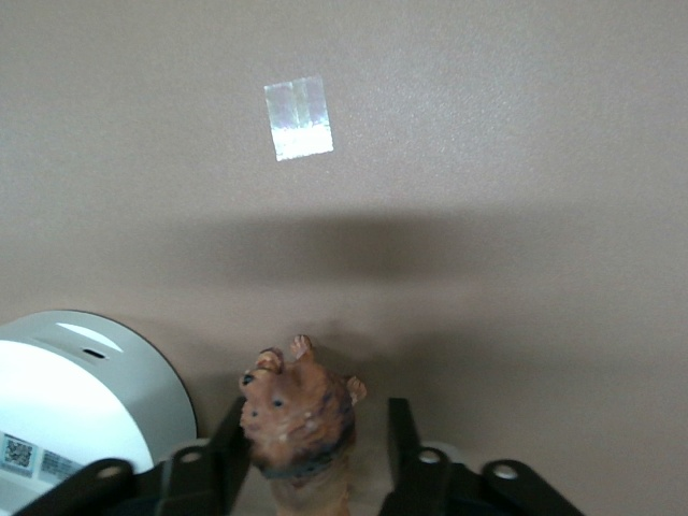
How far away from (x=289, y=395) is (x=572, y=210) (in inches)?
5.10

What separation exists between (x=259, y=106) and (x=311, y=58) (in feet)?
0.090

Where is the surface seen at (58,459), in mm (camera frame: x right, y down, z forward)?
(-119, 81, 170)

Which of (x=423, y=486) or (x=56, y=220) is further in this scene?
(x=56, y=220)

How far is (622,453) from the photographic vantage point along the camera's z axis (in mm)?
183

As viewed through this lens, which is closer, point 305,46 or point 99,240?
point 305,46

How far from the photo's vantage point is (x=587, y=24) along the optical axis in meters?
0.152

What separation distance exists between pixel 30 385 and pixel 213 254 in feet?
0.275

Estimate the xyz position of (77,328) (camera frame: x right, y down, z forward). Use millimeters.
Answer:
(-115, 28, 176)

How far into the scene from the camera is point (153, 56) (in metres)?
0.164

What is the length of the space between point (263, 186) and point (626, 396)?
0.178 m

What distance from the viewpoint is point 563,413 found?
0.181 metres

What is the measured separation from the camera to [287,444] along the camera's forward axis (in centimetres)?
11.6

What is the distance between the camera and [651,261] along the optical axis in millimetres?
166

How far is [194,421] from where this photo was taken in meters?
0.192

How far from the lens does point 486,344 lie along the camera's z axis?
0.178 m

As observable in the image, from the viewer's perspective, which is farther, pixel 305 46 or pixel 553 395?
pixel 553 395

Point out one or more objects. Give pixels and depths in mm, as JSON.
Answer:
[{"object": "lion", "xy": [298, 413], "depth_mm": 118}, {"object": "stand", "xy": [87, 398], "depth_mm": 157}]
